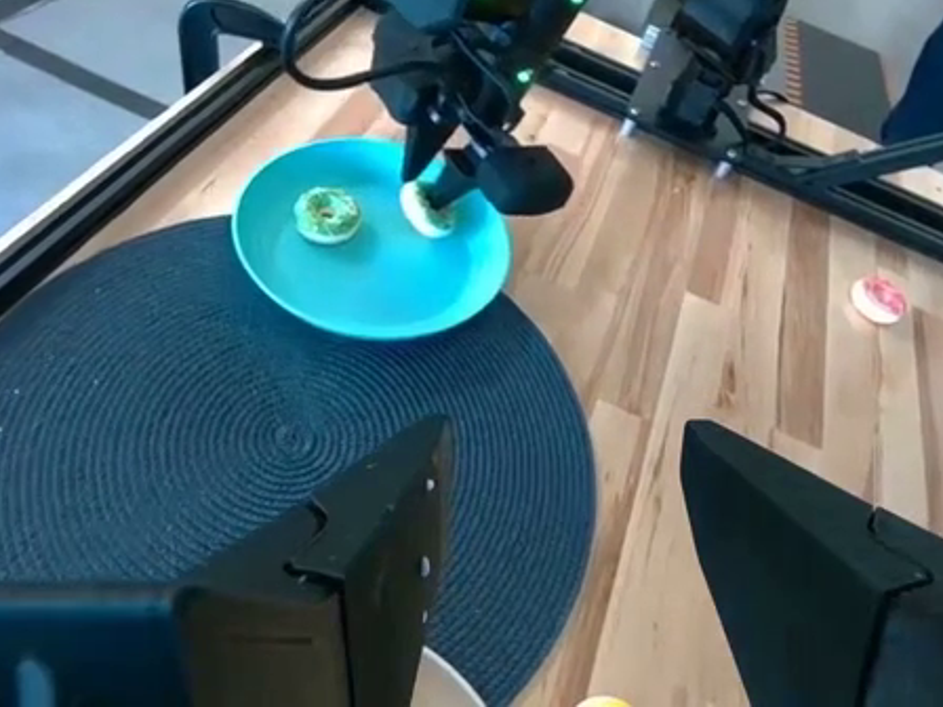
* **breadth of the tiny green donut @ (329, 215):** 4.8 cm
